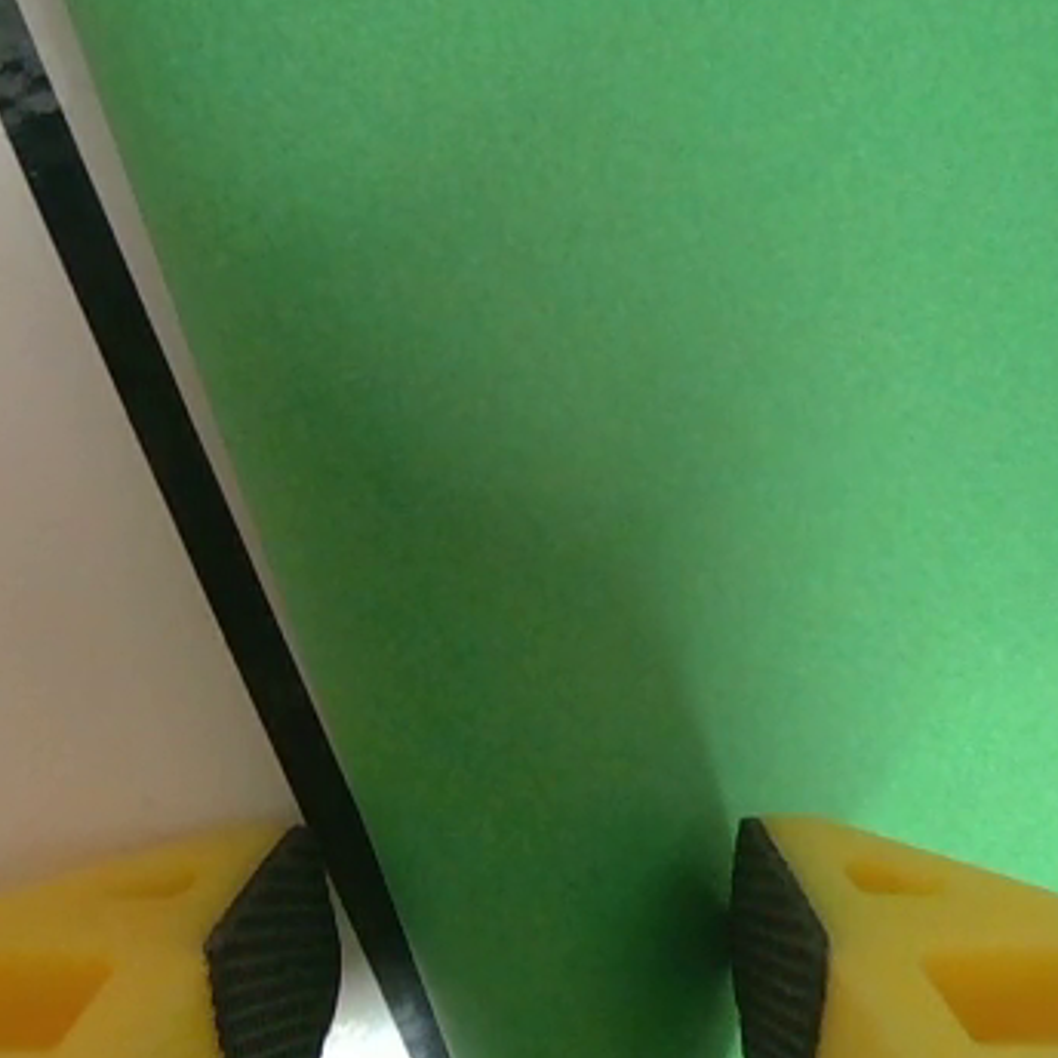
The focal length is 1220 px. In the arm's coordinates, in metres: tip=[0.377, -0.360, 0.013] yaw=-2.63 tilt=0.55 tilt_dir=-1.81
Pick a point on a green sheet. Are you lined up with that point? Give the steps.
Green sheet: pixel (613, 66)
Where the gripper would land: (512, 861)
Error right in the picture ≈ 0.010 m
Error up in the picture ≈ 0.062 m
Picture right, in the arm's axes = (cos(yaw), sin(yaw)) = (cos(-2.63), sin(-2.63)) = (-0.872, -0.490)
Picture up, in the arm's axes = (-sin(yaw), cos(yaw)) = (0.490, -0.872)
Move = error right × picture right + error up × picture up = 0.010 × (-0.872, -0.490) + 0.062 × (0.490, -0.872) = (0.022, -0.059) m
New position = tip + move = (0.377, -0.360) + (0.022, -0.059) = (0.399, -0.419) m
Distance to move = √(0.022² + (-0.059)²) = 0.063 m
Lined up (within 0.02 m)? 0.063 ≥ 0.02, so no
